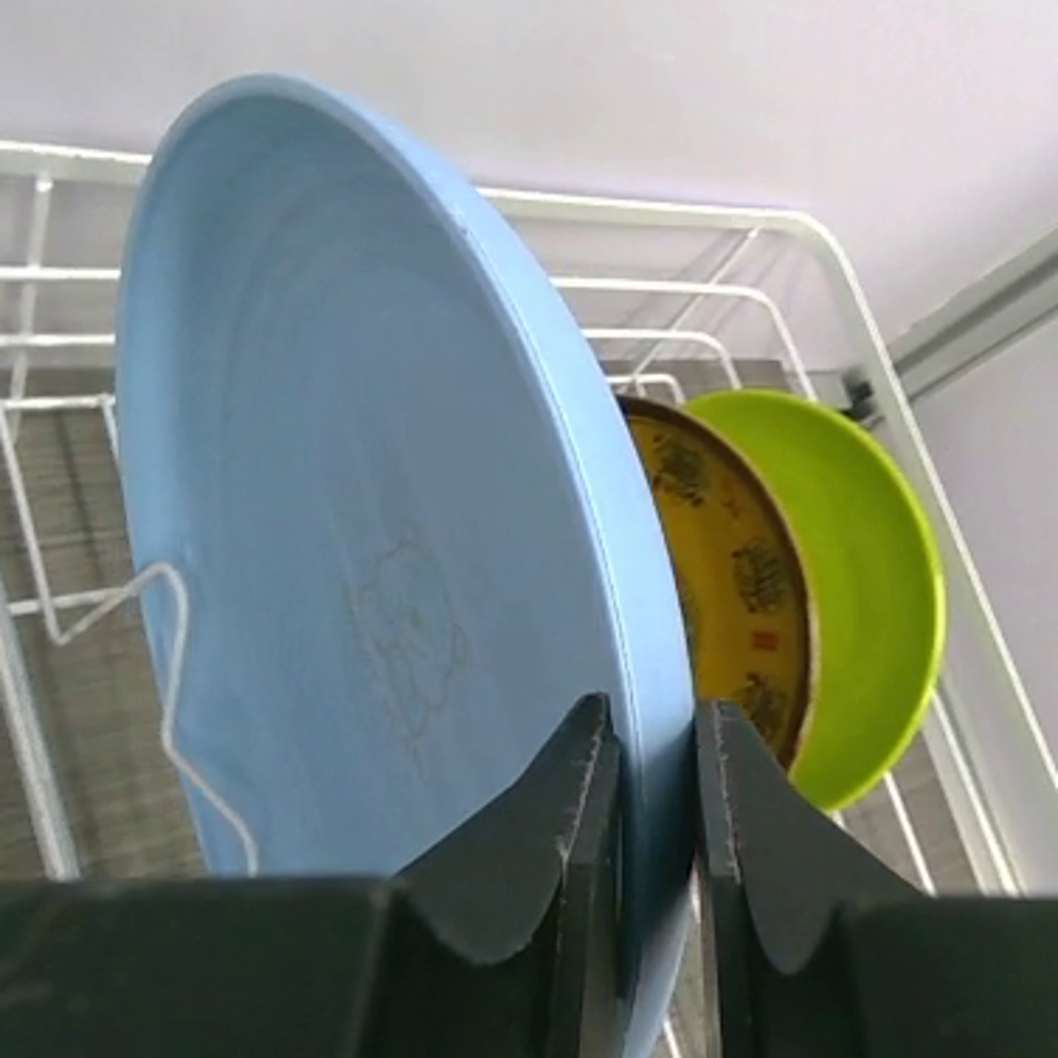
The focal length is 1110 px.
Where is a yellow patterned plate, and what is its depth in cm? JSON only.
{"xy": [747, 612], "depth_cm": 33.1}
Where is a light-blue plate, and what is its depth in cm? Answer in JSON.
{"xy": [378, 460], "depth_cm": 18.5}
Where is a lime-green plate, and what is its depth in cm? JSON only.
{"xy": [853, 513], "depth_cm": 36.4}
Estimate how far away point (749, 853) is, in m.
0.088
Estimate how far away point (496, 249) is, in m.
0.138
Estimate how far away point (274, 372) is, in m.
0.202
